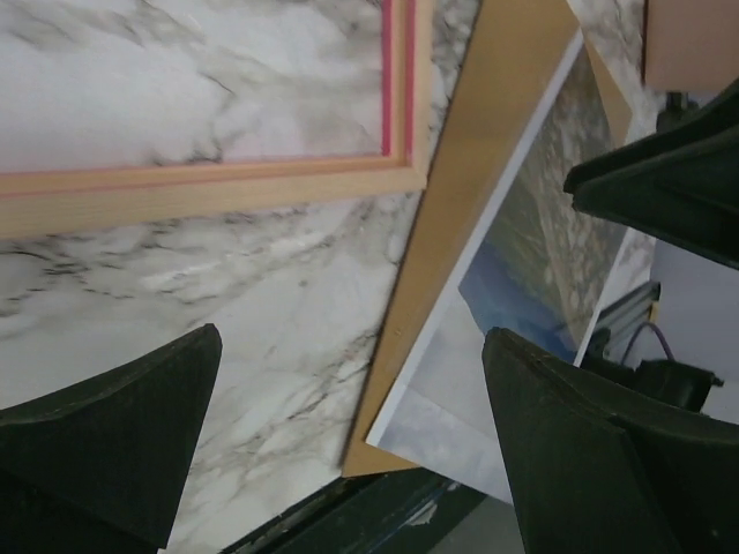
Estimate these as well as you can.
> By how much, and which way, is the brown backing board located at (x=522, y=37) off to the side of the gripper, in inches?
Probably 4.8 in to the right.
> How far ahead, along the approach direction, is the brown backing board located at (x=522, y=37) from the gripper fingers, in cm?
Approximately 28.1 cm.
